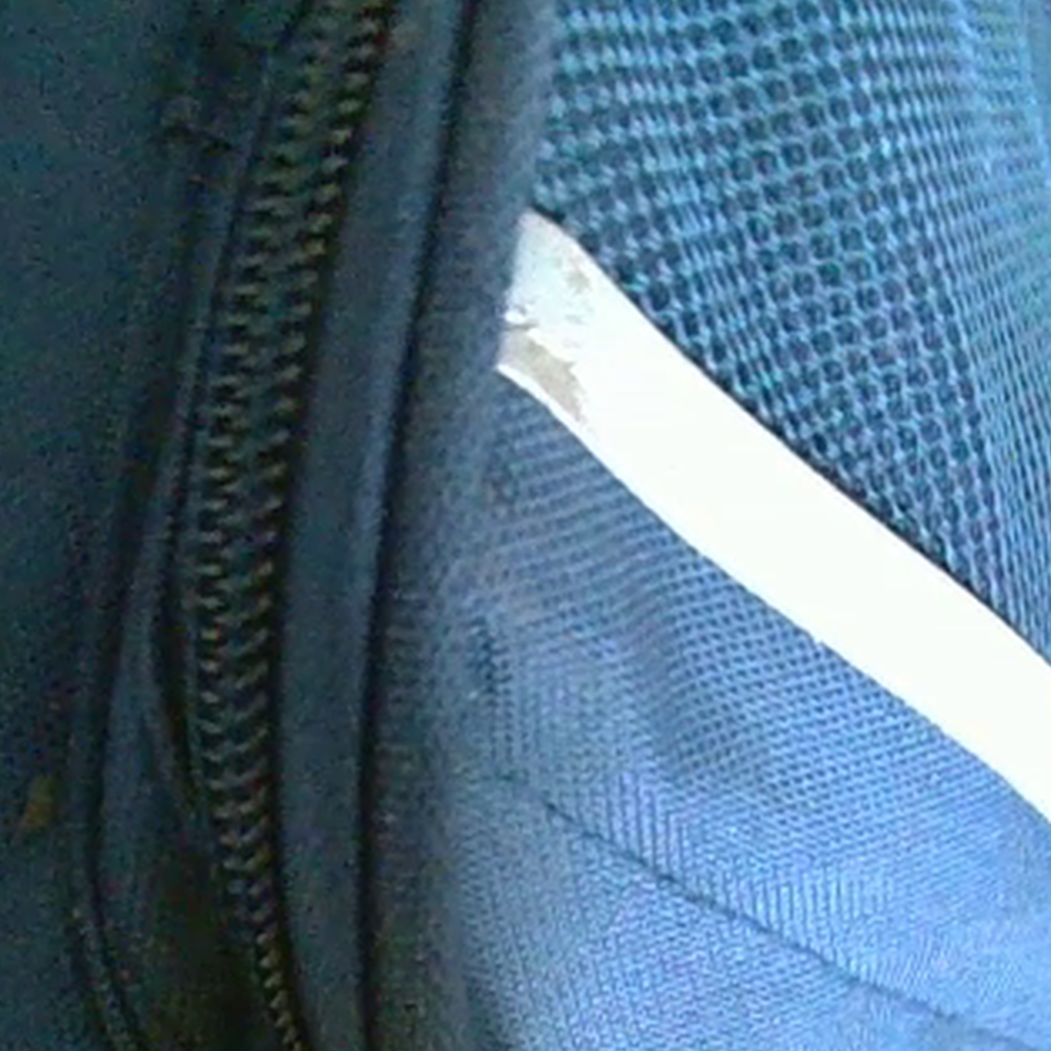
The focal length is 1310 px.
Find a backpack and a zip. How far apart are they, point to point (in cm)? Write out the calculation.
Backpack: at (436, 503), depth ≈ 7.5 cm
Zip: at (262, 319), depth ≈ 7.8 cm
Difference in the image plane ≈ 1.6 cm
Depth difference = 7.8 - 7.5 = 0.3 cm
Total distance = sqrt(difference in the image plane^2 + depth difference^2) = sqrt(1.6^2 + 0.3^2) = 1.6 cm
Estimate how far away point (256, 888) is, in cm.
8.2
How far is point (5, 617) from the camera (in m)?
0.085
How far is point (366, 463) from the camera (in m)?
0.076
